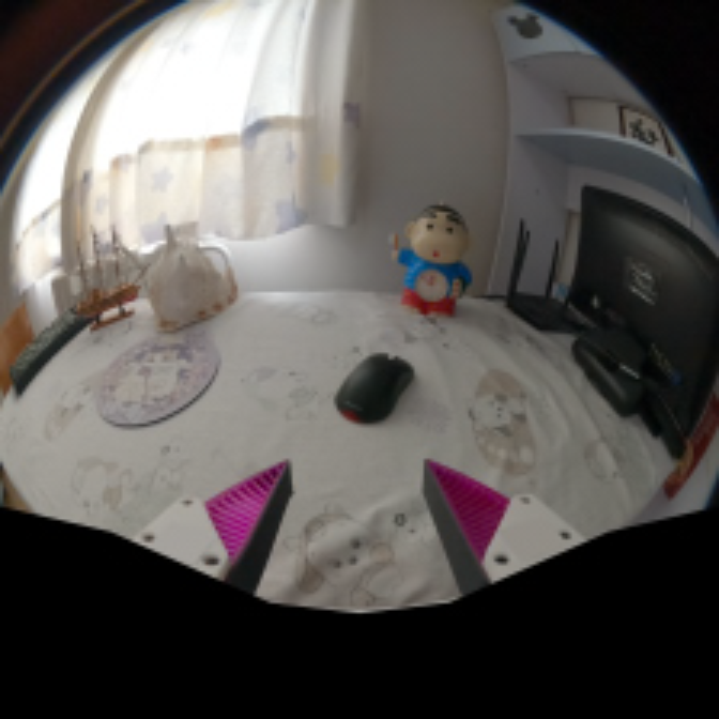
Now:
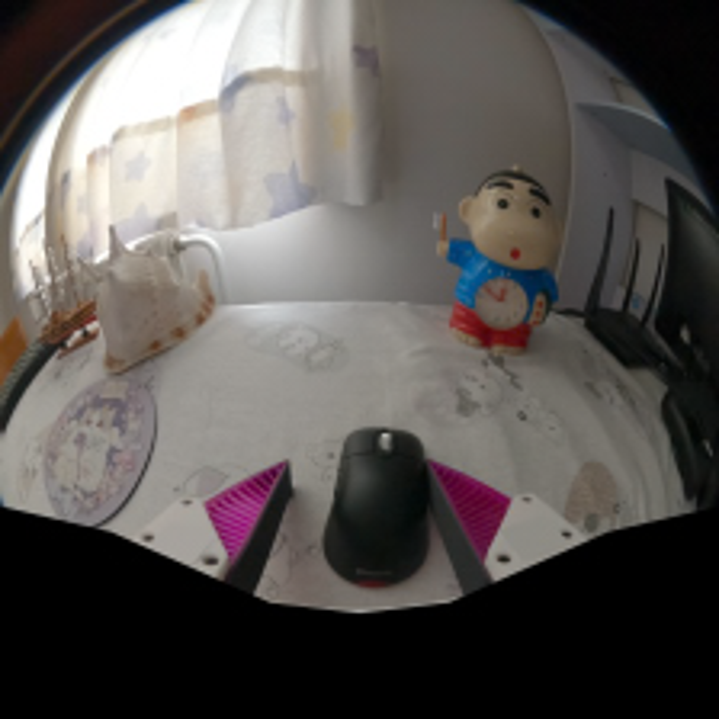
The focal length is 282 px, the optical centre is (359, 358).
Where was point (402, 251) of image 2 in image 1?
[369, 260]
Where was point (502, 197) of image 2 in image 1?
[430, 222]
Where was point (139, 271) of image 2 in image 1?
[194, 259]
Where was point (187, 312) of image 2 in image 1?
[223, 293]
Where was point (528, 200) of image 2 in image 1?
[445, 223]
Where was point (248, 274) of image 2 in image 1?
[251, 276]
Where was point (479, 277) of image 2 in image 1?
[417, 271]
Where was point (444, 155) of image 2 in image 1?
[402, 188]
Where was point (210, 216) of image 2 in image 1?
[228, 228]
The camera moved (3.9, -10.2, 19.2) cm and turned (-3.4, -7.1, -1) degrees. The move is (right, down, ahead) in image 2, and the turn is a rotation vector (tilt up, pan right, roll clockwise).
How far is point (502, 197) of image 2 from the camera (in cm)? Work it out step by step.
Match in image 1: (430, 222)
Lens distortion: too large to triangulate
Depth ≈ 22.2 cm
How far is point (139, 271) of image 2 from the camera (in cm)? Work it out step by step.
Match in image 1: (194, 259)
Lens distortion: too large to triangulate
Depth ≈ 26.7 cm
